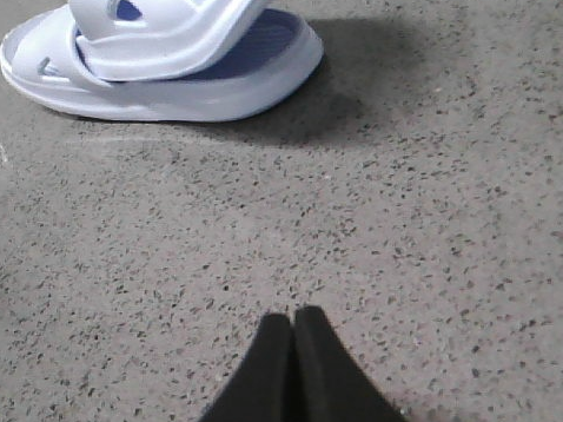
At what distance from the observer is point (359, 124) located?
0.258 metres

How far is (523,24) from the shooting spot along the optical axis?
0.857ft

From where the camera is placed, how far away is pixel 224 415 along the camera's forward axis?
78 millimetres

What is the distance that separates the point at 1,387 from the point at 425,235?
0.575ft

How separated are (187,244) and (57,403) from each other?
7.7 cm

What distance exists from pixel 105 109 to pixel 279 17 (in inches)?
4.81

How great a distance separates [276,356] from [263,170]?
17.5cm

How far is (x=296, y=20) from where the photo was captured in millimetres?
293

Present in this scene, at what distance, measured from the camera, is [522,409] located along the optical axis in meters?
0.152

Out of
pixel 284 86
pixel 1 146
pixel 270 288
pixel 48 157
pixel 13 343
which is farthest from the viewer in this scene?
pixel 1 146

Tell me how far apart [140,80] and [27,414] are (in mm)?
158

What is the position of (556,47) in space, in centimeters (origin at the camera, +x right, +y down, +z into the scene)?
(11.6, -6.9, 24.2)

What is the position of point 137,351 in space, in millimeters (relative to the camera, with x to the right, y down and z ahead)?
(-54, 52, 219)

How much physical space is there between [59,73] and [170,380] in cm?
22.3

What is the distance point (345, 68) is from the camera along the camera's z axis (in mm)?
293

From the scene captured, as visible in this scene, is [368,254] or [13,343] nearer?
[368,254]

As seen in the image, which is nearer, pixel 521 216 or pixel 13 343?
pixel 521 216

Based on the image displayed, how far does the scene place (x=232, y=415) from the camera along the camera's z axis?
78mm

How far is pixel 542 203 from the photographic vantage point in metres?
0.191

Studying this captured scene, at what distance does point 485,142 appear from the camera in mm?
221

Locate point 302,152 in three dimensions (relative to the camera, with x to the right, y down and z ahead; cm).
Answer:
(0.9, -2.6, 26.1)

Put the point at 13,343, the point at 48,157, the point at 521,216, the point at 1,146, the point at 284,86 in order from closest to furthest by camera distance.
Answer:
the point at 521,216 → the point at 13,343 → the point at 284,86 → the point at 48,157 → the point at 1,146

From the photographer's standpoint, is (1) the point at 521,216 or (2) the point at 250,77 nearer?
(1) the point at 521,216
